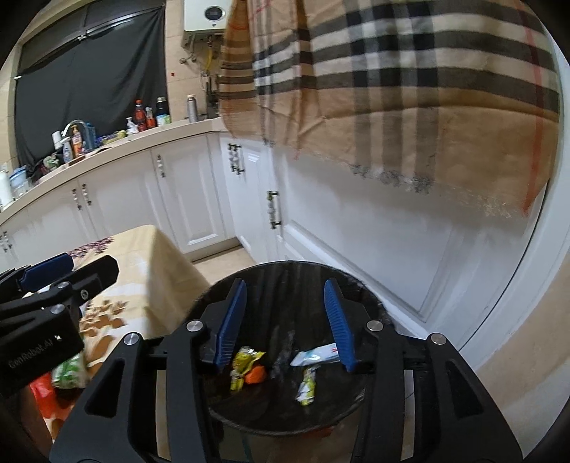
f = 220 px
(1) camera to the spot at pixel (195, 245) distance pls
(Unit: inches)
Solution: 47.7 in.
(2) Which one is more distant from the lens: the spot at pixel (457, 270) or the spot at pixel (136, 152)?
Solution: The spot at pixel (136, 152).
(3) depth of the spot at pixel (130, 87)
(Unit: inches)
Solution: 40.3 in.
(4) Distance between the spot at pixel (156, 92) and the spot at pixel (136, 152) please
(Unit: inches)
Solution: 28.9 in.
